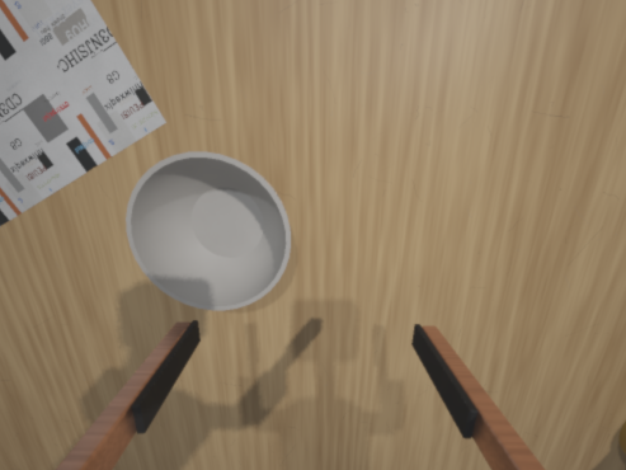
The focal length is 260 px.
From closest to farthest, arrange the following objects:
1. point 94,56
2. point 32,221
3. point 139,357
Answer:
point 94,56 → point 32,221 → point 139,357

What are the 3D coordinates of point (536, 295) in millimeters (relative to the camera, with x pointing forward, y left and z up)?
(207, -175, -48)

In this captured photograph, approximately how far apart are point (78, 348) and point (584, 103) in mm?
430

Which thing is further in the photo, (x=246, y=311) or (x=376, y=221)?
(x=246, y=311)

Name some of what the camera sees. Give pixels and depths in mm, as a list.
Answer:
- bowl (208, 230): 191 mm

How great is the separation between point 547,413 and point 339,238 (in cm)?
25.7

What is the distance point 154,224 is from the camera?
0.171 m

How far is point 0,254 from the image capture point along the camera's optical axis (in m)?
0.204

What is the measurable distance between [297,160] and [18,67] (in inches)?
7.49

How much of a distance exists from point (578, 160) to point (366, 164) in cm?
14.2

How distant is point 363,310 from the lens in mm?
213

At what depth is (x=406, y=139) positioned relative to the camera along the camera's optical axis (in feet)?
0.573

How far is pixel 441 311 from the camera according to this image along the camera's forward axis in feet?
0.698

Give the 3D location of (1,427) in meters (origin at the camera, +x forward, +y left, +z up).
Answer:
(0.260, 0.318, -0.197)

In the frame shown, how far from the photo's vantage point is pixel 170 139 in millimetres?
177

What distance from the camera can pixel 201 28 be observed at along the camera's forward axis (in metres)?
0.158

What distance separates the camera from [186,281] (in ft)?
0.590
